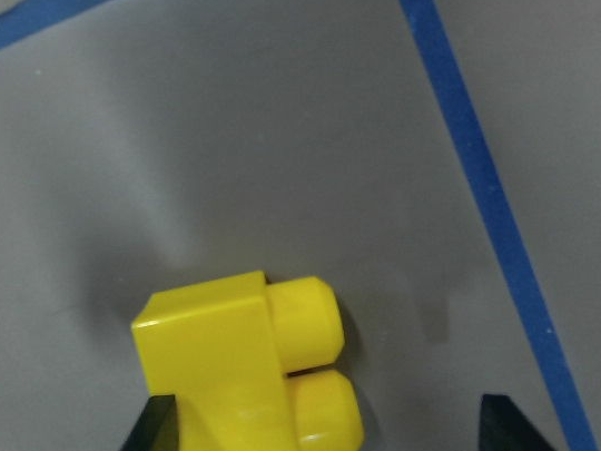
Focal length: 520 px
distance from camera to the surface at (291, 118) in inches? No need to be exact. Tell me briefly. About 7 inches.
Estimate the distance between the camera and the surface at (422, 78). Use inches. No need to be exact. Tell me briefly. I'd estimate 7 inches.
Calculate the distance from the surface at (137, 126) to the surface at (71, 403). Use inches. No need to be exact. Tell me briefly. Around 4 inches, point to point.
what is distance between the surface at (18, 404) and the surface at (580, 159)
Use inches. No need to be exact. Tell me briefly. About 8 inches apart.
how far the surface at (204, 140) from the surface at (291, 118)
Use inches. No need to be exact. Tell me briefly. Best guess: 1 inch.
